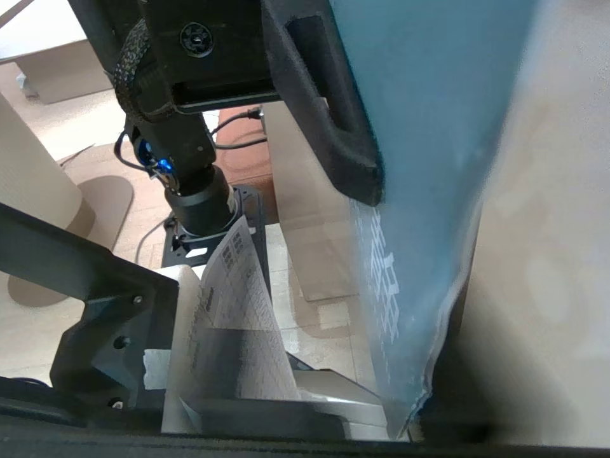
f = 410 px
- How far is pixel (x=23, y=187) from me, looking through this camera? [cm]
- around 125.4 cm
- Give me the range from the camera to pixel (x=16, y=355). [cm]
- around 114.3 cm
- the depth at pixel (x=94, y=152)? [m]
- around 1.852 m
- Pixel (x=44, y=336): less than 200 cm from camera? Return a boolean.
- true
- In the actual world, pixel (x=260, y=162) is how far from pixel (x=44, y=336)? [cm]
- around 88.6 cm
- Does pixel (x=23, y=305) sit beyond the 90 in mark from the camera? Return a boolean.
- false
